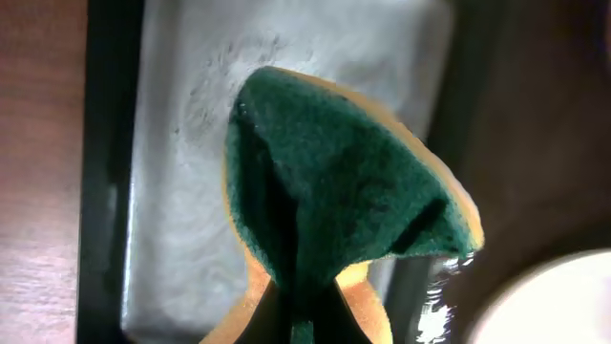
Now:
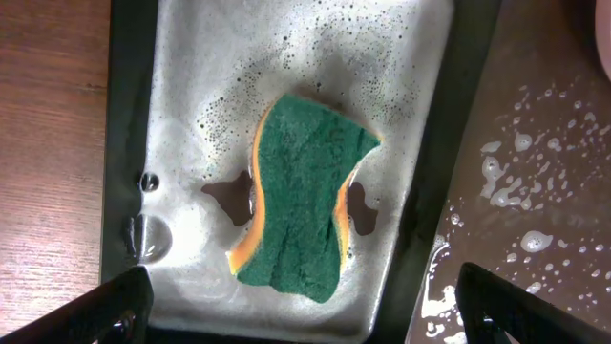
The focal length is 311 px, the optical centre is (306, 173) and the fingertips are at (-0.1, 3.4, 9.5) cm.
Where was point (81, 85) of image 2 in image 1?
[67, 97]
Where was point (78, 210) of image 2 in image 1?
[64, 224]
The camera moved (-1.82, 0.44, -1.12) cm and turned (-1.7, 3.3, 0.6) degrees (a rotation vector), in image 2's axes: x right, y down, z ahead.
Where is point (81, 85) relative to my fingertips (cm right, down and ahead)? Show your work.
Same point in image 1: (67, 97)
Lens distortion: small
With the camera's turn undone = (67, 97) rotated by (1.7, -3.3, -0.6) degrees = (34, 86)
Shift in x = 34 - 81 = -47 px
Pixels from centre = 34 - 306 = -272 px
Depth = (focal length * move right - pixels from centre * move ahead) / shift = (311 * (-1.82) - (-272) * (-1.12)) / (-47) = (-566.02 - 304.64) / (-47) = -870.66 / (-47) = 18.5 cm
Right of the camera = (x - centre x) * depth / focal length = (81 - 306) * 18.5 / 311 = -13.4 cm
Down from the camera = (y - centre y) * depth / focal length = (85 - 173) * 18.5 / 311 = -5.2 cm
From the fingertips = (right, down, depth) - fingertips = (-13.4, -5.2, 18.5) - (-0.1, 3.4, 9.5) = (-13.3, -8.6, 9.0) cm
Would closing now pinch that exact spot? no
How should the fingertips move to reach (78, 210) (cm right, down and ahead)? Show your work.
Same point in image 1: (64, 224)
Lens distortion: small
With the camera's turn undone = (64, 224) rotated by (1.7, -3.3, -0.6) degrees = (36, 220)
Shift in x = 36 - 78 = -42 px
Pixels from centre = 36 - 306 = -270 px
Depth = (focal length * move right - pixels from centre * move ahead) / shift = (311 * (-1.82) - (-270) * (-1.12)) / (-42) = (-566.02 - 302.4) / (-42) = -868.42 / (-42) = 20.7 cm
Right of the camera = (x - centre x) * depth / focal length = (78 - 306) * 20.7 / 311 = -15.2 cm
Down from the camera = (y - centre y) * depth / focal length = (210 - 173) * 20.7 / 311 = 2.5 cm
From the fingertips = (right, down, depth) - fingertips = (-15.2, 2.5, 20.7) - (-0.1, 3.4, 9.5) = (-15.1, -0.9, 11.2) cm
Would closing now pinch that exact spot? no
